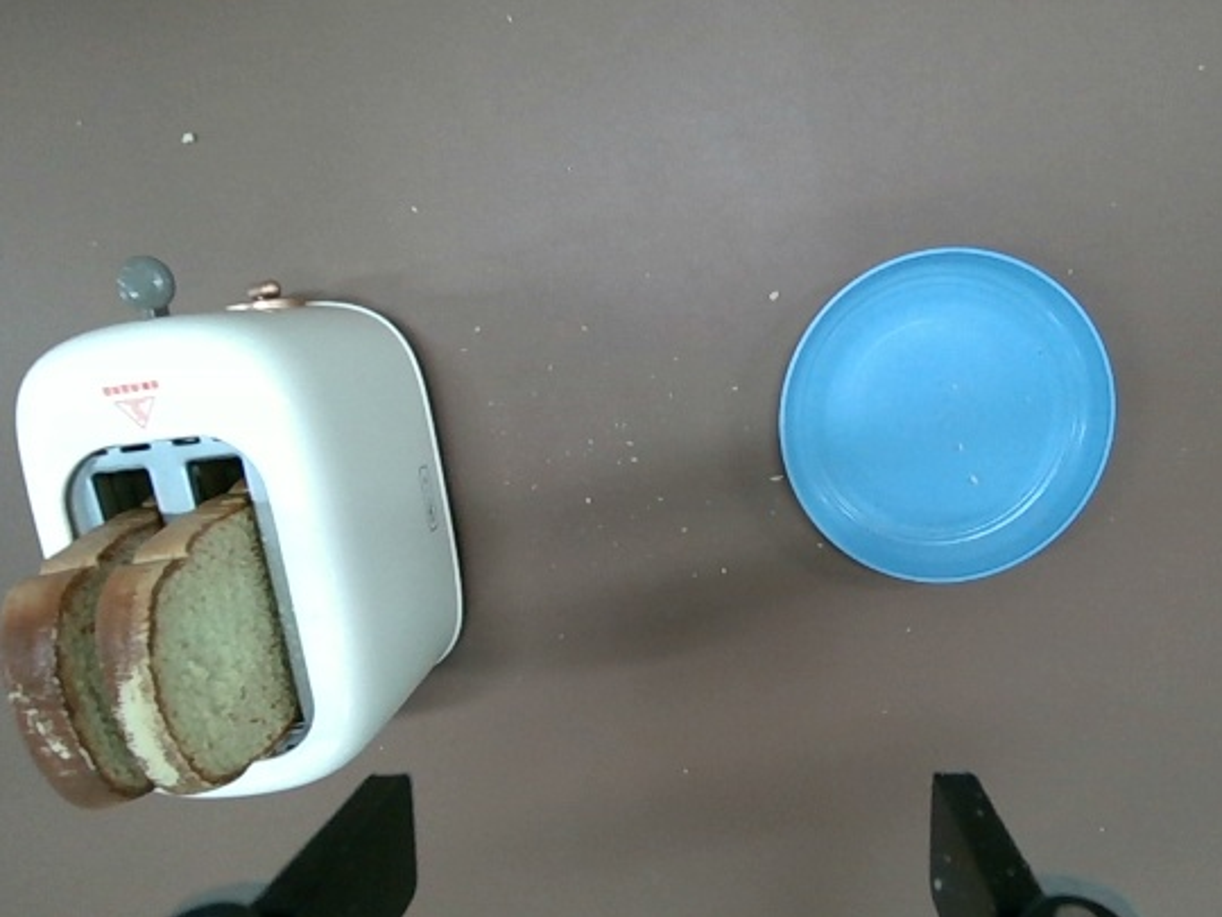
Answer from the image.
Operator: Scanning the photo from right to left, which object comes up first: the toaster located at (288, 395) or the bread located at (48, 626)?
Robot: The toaster.
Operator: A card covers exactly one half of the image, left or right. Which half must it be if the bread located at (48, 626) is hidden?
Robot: Left.
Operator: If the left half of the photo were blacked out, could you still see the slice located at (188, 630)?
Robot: No.
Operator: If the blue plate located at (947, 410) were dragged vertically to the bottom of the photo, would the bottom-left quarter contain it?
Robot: No.
